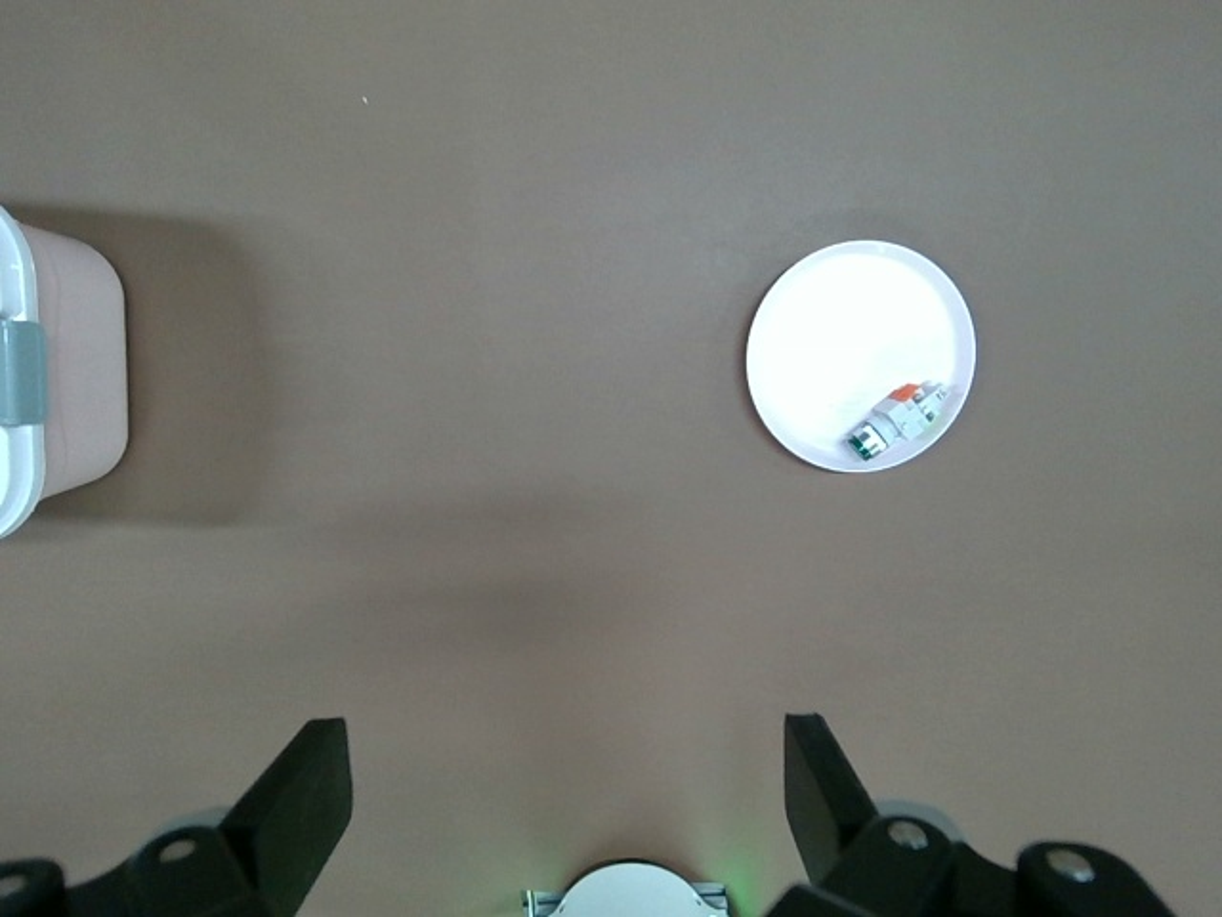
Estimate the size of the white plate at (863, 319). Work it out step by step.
True size ≈ 18.3 cm
Opposite edges: (861, 241), (861, 470)
Size in the image = 470 - 241 = 229 px
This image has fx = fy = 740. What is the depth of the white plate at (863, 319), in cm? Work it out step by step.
Depth = focal length · true size / size in the image = 740 · 18.3 / 229 = 59.1 cm
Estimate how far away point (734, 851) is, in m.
0.68
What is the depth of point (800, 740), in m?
0.14
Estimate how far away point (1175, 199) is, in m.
0.59
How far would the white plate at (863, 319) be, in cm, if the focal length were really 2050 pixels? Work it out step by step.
Depth = focal length · true size / size in the image = 2050 · 18.3 / 229 = 163.8 cm
